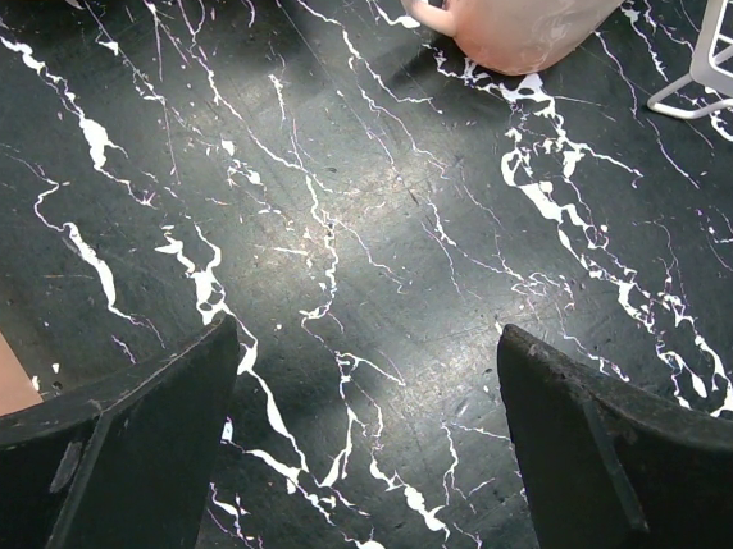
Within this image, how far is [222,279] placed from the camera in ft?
0.872

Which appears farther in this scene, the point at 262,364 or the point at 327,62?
the point at 327,62

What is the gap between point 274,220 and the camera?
27.2 centimetres

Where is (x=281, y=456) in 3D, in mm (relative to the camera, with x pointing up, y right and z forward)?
(-94, -44, 261)

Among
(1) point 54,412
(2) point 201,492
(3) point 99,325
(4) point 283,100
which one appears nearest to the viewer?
(1) point 54,412

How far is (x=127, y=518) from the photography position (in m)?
0.084

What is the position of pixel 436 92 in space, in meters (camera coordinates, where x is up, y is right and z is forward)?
(0.106, 0.041, 0.292)

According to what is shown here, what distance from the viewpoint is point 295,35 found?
28.4cm

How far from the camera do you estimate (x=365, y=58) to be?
28.8 centimetres

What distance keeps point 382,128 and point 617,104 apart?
0.150 metres

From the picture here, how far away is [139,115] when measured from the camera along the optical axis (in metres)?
0.268

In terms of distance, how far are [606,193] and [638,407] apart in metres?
0.249

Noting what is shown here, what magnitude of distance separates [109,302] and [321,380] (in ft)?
0.380

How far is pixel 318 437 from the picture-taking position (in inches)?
10.41

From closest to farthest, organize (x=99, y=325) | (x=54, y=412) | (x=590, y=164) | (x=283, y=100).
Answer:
(x=54, y=412)
(x=99, y=325)
(x=283, y=100)
(x=590, y=164)

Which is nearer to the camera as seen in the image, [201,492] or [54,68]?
[201,492]

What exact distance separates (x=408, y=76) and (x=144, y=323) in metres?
0.200

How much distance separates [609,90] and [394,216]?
0.161 meters

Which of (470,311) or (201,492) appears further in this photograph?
(470,311)

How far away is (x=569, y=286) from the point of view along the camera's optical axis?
0.956 feet

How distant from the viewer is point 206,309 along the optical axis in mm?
263

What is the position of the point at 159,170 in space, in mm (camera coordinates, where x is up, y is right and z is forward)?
(55, -110, 267)

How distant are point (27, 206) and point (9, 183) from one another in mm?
15
